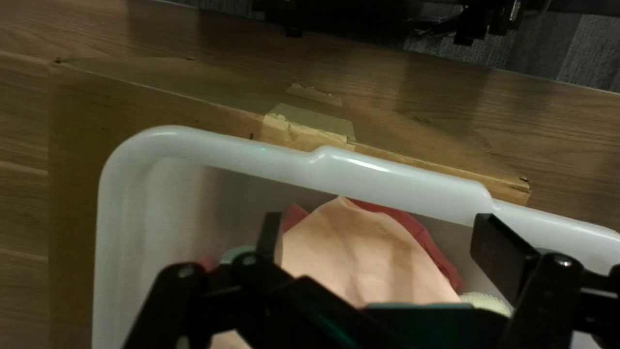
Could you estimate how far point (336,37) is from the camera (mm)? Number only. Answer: 491
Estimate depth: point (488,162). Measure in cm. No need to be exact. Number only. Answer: 31
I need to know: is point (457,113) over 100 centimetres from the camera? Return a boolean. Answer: false
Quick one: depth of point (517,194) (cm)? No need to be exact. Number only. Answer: 26
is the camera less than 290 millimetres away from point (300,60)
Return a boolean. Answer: false
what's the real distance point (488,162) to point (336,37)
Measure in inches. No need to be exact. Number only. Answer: 11
